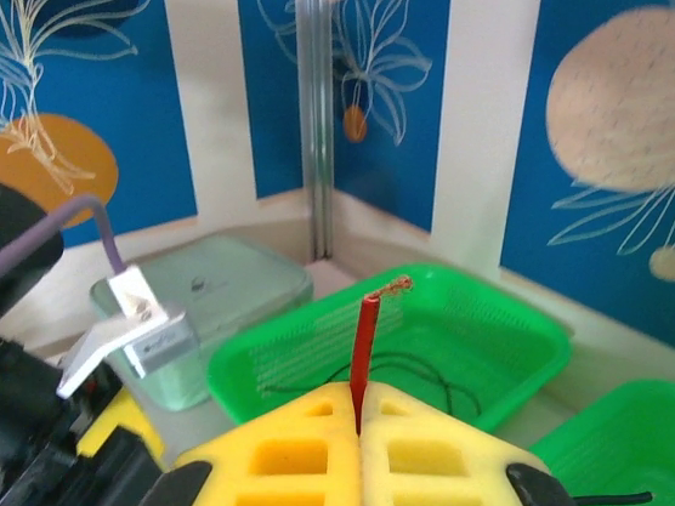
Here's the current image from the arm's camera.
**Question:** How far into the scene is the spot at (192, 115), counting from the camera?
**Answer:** 72.9 cm

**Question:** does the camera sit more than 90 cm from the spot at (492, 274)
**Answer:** Nope

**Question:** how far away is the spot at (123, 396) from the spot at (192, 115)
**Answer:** 50.2 cm

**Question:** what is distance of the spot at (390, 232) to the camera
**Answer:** 79.9 cm

